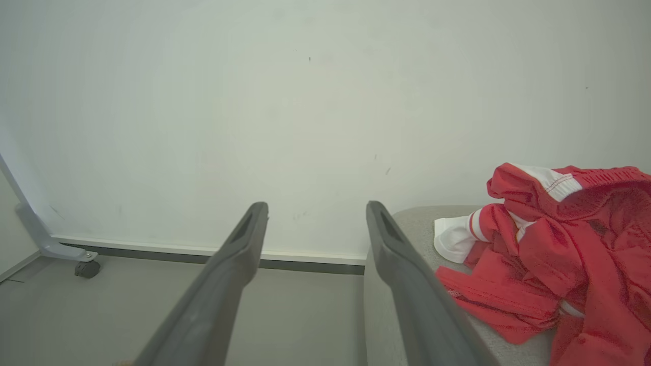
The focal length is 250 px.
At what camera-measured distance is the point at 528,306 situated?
0.754 ft

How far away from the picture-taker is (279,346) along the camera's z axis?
0.575m

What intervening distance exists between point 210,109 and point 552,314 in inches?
26.57

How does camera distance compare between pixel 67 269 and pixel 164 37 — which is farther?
pixel 67 269

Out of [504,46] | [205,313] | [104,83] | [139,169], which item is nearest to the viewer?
[205,313]

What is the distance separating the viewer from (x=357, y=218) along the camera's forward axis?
26.02 inches

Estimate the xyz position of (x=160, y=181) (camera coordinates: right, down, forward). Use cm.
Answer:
(-46.8, -5.3, 66.6)

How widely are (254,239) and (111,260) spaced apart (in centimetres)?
102.7

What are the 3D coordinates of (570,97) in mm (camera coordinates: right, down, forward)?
(488, -208, 480)

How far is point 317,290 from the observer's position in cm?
71.5

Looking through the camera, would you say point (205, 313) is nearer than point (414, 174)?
Yes

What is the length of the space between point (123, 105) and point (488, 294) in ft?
2.663

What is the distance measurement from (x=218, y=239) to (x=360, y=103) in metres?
0.562

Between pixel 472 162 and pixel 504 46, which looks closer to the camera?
pixel 504 46

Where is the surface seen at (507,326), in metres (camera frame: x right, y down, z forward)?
(0.174, 0.124, 0.235)

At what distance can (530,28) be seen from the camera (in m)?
0.434

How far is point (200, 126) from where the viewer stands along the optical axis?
585mm

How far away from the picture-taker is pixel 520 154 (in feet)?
1.783

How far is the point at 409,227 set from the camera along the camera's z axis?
0.426 metres

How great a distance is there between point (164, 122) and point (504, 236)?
0.715 meters

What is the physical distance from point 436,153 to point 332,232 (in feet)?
1.085

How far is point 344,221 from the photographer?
2.200 ft

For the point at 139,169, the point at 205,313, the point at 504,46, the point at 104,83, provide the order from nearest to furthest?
the point at 205,313 < the point at 504,46 < the point at 104,83 < the point at 139,169
